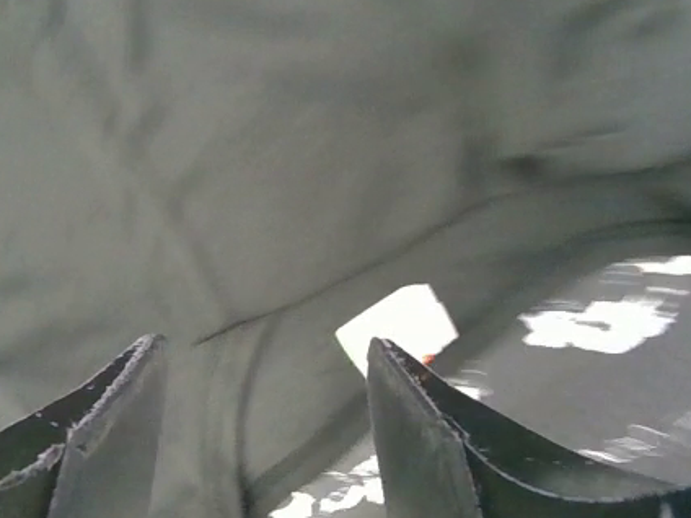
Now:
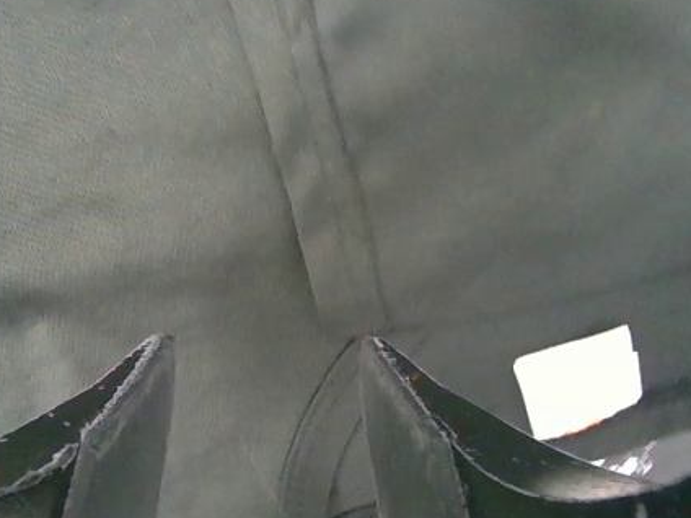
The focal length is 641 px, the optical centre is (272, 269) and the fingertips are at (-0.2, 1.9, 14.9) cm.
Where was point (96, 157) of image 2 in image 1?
[6, 252]
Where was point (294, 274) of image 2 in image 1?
[162, 300]
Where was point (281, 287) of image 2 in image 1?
[155, 311]
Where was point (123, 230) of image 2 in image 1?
[35, 299]
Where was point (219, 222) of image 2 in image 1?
[100, 275]
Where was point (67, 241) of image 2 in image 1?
out of view
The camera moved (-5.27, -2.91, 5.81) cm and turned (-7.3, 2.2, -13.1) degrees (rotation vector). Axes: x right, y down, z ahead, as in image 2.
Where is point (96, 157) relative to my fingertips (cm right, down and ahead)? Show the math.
In image 1: (6, 252)
Lens distortion: small
Without the rotation = (6, 252) rotated by (7.3, -2.2, 13.1) degrees = (-7, 104)
Disparity in x = -7 − 96 = -103 px
Pixels from centre = -7 − 272 = -279 px
Depth = (focal length × move right − pixels from centre × move ahead) / disparity = (641 × (-5.27) − (-279) × 5.81) / (-103) = (-3378.07 − (-1620.99)) / (-103) = -1757.08 / (-103) = 17.1 cm
Right of the camera = (x − centre x) × depth / focal length = (96 − 272) × 17.1 / 641 = -4.7 cm
Down from the camera = (y − centre y) × depth / focal length = (157 − 269) × 17.1 / 641 = -3.0 cm
Offset = (right, down, depth) − fingertips = (-4.7, -3.0, 17.1) − (-0.2, 1.9, 14.9) = (-4.5, -4.9, 2.2) cm
Would the fingertips close on that exact spot? no
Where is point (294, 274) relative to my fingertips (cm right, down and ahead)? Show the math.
In image 1: (162, 300)
Lens distortion: small
Without the rotation = (162, 300) rotated by (7.3, -2.2, 13.1) degrees = (141, 190)
Disparity in x = 141 − 294 = -153 px
Pixels from centre = 141 − 272 = -131 px
Depth = (focal length × move right − pixels from centre × move ahead) / disparity = (641 × (-5.27) − (-131) × 5.81) / (-153) = (-3378.07 − (-761.11)) / (-153) = -2616.96 / (-153) = 17.1 cm
Right of the camera = (x − centre x) × depth / focal length = (294 − 272) × 17.1 / 641 = 0.6 cm
Down from the camera = (y − centre y) × depth / focal length = (274 − 269) × 17.1 / 641 = 0.1 cm
Offset = (right, down, depth) − fingertips = (0.6, 0.1, 17.1) − (-0.2, 1.9, 14.9) = (0.8, -1.8, 2.2) cm
Would the fingertips close on that exact spot? no
